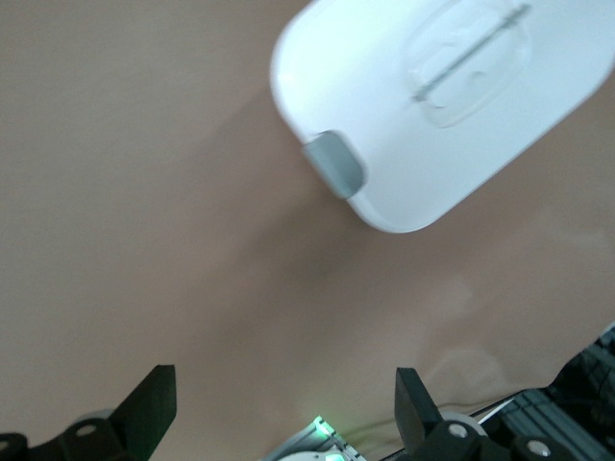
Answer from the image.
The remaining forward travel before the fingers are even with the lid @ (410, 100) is 0.20 m.
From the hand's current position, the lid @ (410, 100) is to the right.
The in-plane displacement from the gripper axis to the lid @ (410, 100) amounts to 0.10 m to the right and 0.17 m up.
